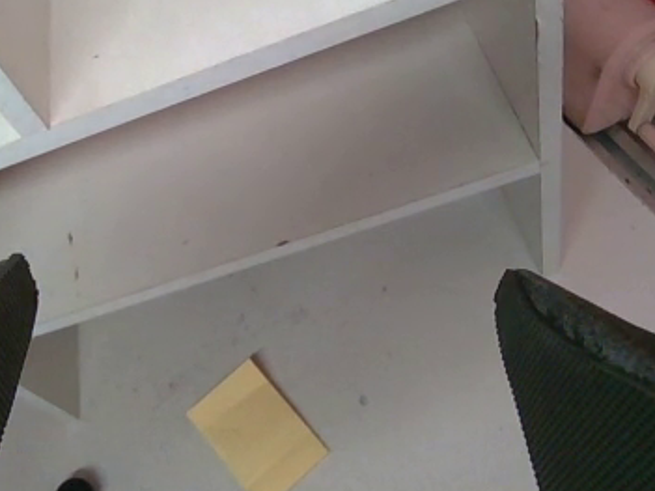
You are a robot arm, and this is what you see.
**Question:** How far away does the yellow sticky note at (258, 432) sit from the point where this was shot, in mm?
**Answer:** 441 mm

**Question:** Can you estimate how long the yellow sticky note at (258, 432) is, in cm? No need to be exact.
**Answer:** 8 cm

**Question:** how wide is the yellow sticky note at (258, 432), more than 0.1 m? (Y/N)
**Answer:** N

